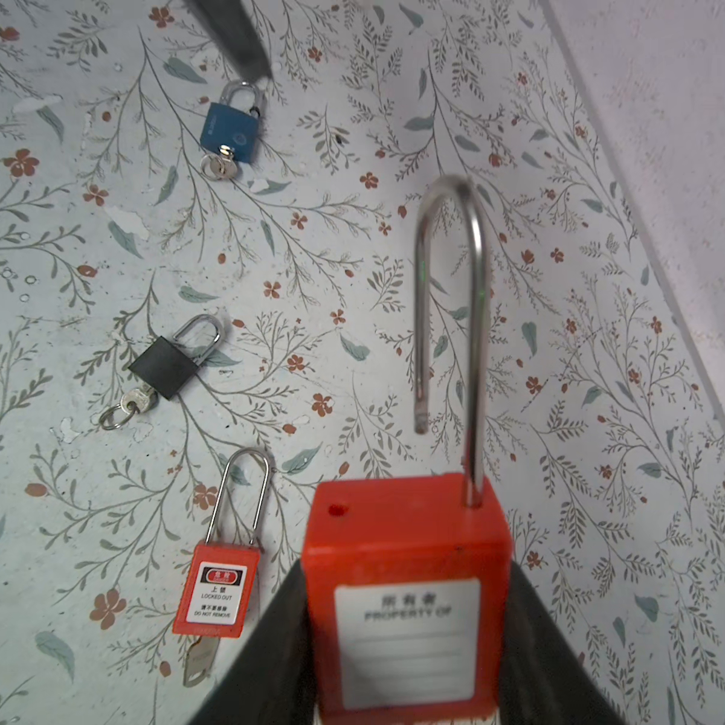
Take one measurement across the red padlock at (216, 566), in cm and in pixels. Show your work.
Physical size ≈ 3.9 cm
Opposite edges: (192, 559), (255, 578)
Size in pixels = √((255 − 192)² + (578 − 559)²) = 66 px
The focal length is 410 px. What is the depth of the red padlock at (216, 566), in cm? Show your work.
Distance from the camera = focal length × physical size ÷ size in pixels = 410 × 3.9 ÷ 66 = 24.2 cm
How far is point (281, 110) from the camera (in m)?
0.359
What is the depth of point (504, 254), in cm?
41.2
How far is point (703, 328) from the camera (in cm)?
50.6
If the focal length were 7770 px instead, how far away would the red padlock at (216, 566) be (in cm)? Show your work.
Distance from the camera = focal length × physical size ÷ size in pixels = 7770 × 3.9 ÷ 66 = 459.1 cm
